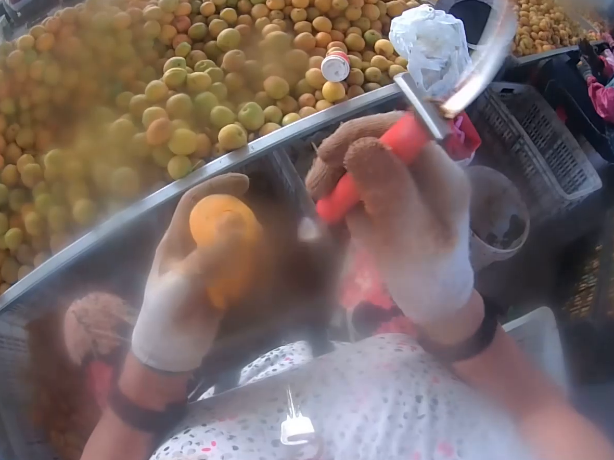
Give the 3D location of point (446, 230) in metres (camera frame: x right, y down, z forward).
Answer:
(0.074, 0.000, 0.157)

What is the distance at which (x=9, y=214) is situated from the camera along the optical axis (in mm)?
441

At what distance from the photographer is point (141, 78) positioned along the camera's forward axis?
0.597 meters

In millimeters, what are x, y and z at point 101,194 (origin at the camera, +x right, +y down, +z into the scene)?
(-365, -66, 486)

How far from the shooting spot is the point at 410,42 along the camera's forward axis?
0.563 m

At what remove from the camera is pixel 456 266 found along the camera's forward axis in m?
0.163

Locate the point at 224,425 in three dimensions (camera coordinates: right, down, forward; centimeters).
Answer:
(-6.0, 14.8, 20.4)

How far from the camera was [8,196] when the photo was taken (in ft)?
1.460

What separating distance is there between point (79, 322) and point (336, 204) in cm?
44.1

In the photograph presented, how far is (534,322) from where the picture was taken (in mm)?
585

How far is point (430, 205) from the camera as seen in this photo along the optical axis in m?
0.155

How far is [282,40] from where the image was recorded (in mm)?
622

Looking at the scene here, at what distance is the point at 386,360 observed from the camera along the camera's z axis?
0.785 feet
